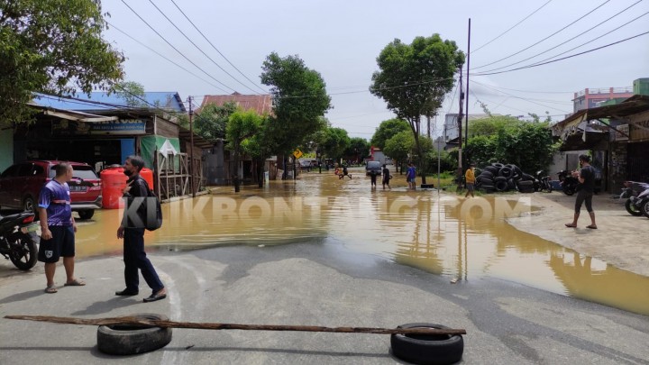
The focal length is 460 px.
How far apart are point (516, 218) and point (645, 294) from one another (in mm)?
7741

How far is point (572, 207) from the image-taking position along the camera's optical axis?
15.5 metres

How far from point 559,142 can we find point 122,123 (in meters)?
21.4

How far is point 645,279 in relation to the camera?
22.0 feet

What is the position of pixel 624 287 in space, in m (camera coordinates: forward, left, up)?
(6.33, -4.10, -1.44)

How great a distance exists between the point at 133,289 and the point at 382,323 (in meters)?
3.13

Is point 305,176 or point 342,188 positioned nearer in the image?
point 342,188

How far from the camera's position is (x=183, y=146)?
26234 millimetres

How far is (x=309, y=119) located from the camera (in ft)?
98.8

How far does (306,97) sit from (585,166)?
20624mm

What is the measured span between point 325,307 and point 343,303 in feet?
0.91

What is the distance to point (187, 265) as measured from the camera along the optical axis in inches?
299

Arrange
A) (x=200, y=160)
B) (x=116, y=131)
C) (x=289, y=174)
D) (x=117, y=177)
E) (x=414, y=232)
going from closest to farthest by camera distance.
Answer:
(x=414, y=232)
(x=117, y=177)
(x=116, y=131)
(x=200, y=160)
(x=289, y=174)

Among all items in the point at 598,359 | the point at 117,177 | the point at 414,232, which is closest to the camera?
the point at 598,359

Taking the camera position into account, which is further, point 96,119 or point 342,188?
point 342,188

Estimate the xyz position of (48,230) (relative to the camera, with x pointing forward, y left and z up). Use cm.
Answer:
(579, 346, -60)

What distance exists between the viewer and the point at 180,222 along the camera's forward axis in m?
13.5

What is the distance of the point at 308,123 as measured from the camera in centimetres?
3091

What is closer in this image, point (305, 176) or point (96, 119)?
point (96, 119)

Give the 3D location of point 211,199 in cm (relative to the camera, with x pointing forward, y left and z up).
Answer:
(2241, 548, -83)

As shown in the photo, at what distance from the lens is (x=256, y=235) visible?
10672 millimetres

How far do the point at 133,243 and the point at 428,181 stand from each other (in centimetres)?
3338

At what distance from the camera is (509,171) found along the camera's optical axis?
2330 cm
